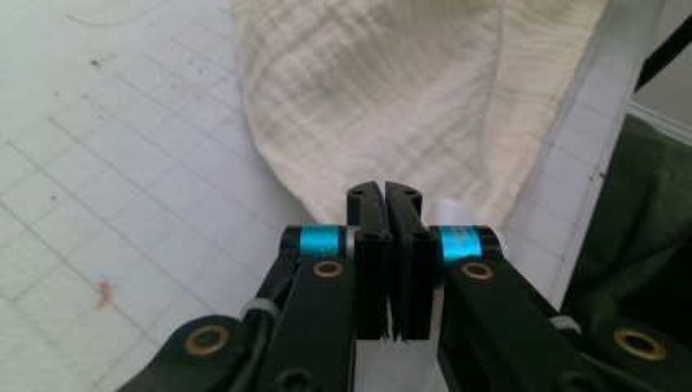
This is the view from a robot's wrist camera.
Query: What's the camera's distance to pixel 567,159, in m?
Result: 0.180 m
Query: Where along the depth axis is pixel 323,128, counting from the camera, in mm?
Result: 167 mm
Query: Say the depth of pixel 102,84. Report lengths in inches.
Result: 7.5 in
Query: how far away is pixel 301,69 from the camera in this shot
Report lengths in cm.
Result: 16.6 cm
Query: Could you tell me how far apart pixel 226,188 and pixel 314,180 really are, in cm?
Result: 4.2 cm
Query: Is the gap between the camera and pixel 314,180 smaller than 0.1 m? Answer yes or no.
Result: No
